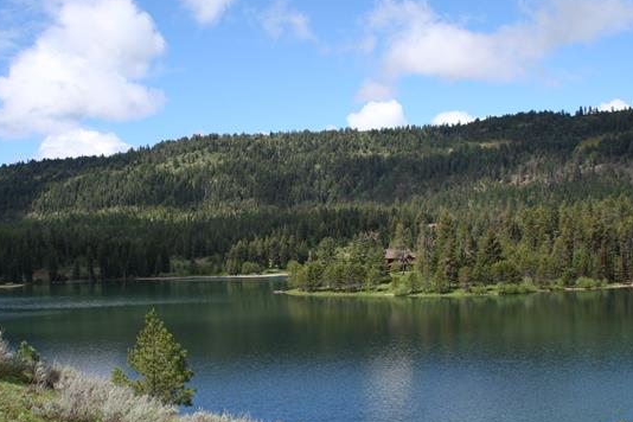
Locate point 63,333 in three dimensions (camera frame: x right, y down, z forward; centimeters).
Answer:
(-2626, 1277, 6803)

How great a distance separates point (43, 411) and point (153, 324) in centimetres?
2260

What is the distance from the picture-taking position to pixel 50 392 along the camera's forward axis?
621 inches

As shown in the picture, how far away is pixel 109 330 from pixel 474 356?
37.9m

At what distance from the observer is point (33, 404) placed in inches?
514

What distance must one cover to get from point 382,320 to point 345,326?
650cm

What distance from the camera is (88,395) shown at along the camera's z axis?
14807 millimetres

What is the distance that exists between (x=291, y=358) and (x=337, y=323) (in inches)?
920

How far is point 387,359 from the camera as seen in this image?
180 feet

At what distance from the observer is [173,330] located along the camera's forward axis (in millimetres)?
71771

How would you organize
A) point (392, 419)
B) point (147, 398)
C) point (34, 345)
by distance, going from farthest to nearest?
point (34, 345) → point (392, 419) → point (147, 398)

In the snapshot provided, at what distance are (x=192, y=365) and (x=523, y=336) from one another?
31.8 meters

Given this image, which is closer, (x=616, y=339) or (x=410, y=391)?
(x=410, y=391)

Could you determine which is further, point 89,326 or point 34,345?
point 89,326

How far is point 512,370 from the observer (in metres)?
50.3

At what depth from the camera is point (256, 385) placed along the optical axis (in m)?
45.7

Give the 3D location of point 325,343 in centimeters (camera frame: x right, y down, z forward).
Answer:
(79, 1244, 6344)

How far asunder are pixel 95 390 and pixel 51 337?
55.1 m

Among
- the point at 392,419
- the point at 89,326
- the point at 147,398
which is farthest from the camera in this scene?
the point at 89,326

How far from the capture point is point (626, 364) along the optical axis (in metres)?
50.9

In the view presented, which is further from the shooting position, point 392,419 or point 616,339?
point 616,339

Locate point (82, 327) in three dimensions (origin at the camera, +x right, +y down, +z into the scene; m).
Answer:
(-25.87, 12.94, 72.64)

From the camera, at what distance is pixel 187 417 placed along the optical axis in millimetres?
15539
